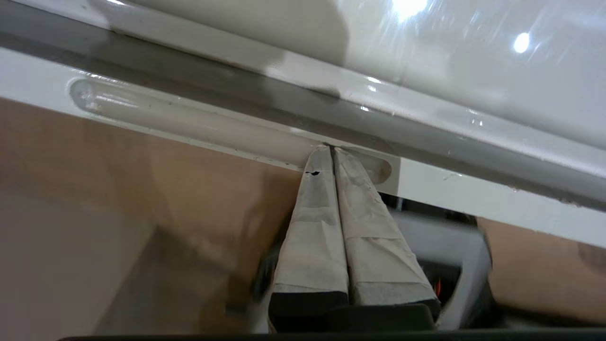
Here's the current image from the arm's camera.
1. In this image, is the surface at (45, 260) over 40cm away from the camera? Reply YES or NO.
YES
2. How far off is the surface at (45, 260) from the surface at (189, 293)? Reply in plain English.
As the crow flies, the surface at (189, 293) to the surface at (45, 260) is 45.6cm.
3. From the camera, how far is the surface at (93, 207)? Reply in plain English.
Measured from the camera, the surface at (93, 207) is 84.6cm away.
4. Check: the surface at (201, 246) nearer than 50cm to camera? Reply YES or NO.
NO
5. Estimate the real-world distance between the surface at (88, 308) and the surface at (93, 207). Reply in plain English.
Measured point to point, the surface at (88, 308) and the surface at (93, 207) are 31.6cm apart.
